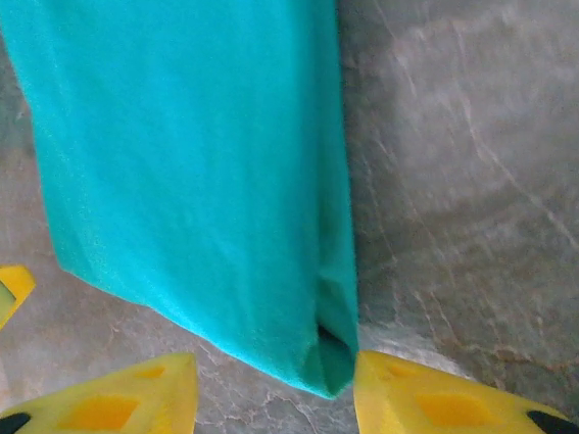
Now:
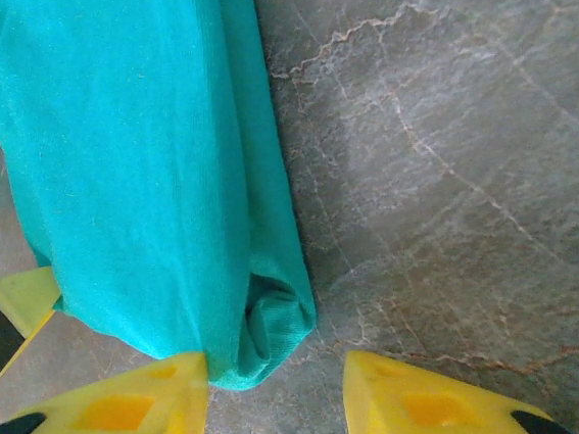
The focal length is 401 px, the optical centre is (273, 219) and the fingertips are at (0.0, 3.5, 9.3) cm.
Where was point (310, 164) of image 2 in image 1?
[367, 154]
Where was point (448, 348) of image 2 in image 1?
[480, 340]
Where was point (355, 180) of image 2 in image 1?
[412, 175]
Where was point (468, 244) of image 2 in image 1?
[517, 250]
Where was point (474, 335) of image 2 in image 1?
[508, 331]
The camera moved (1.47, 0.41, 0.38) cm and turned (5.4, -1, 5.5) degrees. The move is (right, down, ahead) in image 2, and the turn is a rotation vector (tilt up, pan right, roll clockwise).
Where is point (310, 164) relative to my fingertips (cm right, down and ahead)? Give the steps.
In image 1: (367, 154)
Lens distortion: small
Corrected for the turn = (367, 154) rotated by (-5.4, 1, -5.5) degrees = (368, 183)
Parallax in x = 368 − 310 = 58 px
Pixels from centre = 368 − 273 = 95 px
Depth = (focal length × move right − pixels from centre × move ahead) / parallax = (401 × 1.47 − 95 × 0.38) / 58 = (589.47 − 36.1) / 58 = 553.37 / 58 = 9.5 cm
Right of the camera = (x − centre x) × depth / focal length = (310 − 273) × 9.5 / 401 = 0.9 cm
Down from the camera = (y − centre y) × depth / focal length = (164 − 219) × 9.5 / 401 = -1.3 cm
From the fingertips = (right, down, depth) − fingertips = (0.9, -1.3, 9.5) − (0.0, 3.5, 9.3) = (0.9, -4.8, 0.2) cm
Between the fingers? no
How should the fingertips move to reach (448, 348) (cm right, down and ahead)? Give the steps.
In image 1: (480, 340)
Lens distortion: small
Corrected for the turn = (480, 340) rotated by (-5.4, 1, -5.5) degrees = (509, 362)
Parallax in x = 509 − 448 = 61 px
Pixels from centre = 509 − 273 = 236 px
Depth = (focal length × move right − pixels from centre × move ahead) / parallax = (401 × 1.47 − 236 × 0.38) / 61 = (589.47 − 89.68) / 61 = 499.79 / 61 = 8.2 cm
Right of the camera = (x − centre x) × depth / focal length = (448 − 273) × 8.2 / 401 = 3.6 cm
Down from the camera = (y − centre y) × depth / focal length = (348 − 219) × 8.2 / 401 = 2.6 cm
From the fingertips = (right, down, depth) − fingertips = (3.6, 2.6, 8.2) − (0.0, 3.5, 9.3) = (3.6, -0.9, -1.1) cm
Between the fingers? maybe
